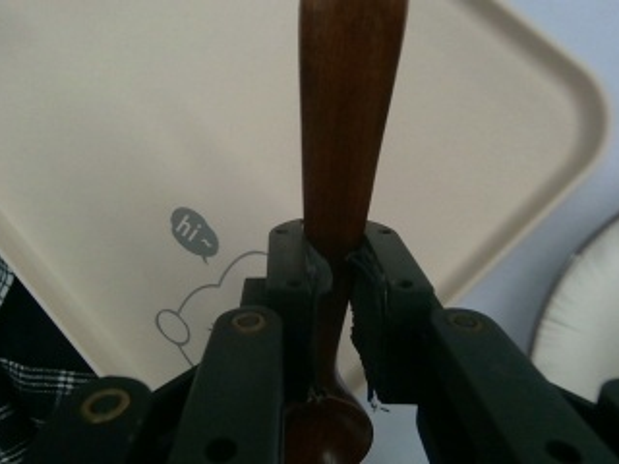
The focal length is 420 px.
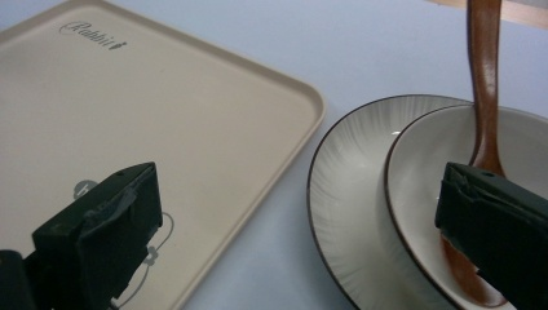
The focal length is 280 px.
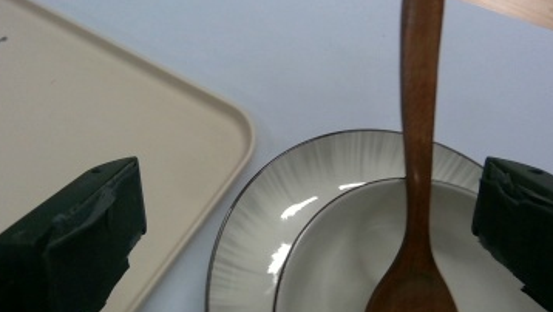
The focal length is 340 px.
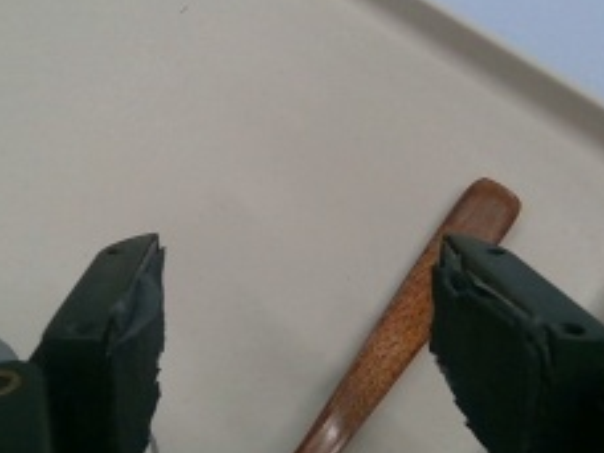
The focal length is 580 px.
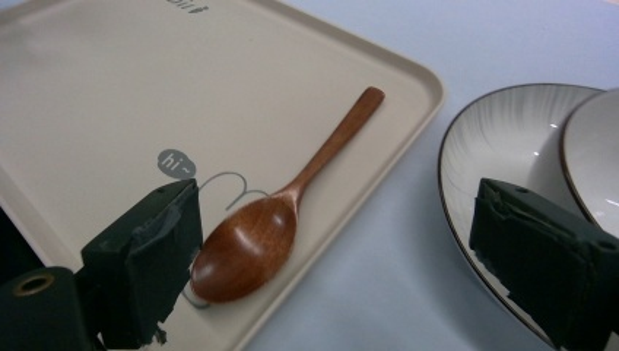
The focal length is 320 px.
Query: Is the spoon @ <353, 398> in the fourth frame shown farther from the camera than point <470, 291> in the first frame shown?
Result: No.
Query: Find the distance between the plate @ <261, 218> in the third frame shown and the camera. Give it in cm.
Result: 19.5 centimeters.
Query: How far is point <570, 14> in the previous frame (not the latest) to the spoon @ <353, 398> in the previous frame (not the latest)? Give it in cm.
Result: 16.4 centimeters.
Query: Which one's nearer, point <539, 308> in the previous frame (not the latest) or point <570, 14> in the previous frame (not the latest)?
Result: Point <539, 308> in the previous frame (not the latest).
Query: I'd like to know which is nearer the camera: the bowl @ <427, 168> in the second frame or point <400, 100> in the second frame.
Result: The bowl @ <427, 168> in the second frame.
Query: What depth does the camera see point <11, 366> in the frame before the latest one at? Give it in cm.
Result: 6.7 centimeters.
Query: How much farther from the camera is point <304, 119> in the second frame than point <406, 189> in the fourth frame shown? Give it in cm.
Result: 6.5 centimeters.
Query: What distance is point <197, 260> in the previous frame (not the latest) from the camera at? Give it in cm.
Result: 16.7 centimeters.
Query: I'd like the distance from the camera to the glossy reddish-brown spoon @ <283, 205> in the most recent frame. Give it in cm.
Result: 18.0 centimeters.
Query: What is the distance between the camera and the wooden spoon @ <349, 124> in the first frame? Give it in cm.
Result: 7.4 centimeters.
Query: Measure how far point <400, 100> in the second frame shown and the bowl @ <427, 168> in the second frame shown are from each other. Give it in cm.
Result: 6.7 centimeters.
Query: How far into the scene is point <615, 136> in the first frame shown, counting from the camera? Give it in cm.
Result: 19.7 centimeters.
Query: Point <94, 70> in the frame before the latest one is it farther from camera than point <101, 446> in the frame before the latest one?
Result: Yes.
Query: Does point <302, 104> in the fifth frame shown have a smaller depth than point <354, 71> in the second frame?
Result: Yes.
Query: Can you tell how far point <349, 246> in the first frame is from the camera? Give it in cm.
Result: 9.6 centimeters.
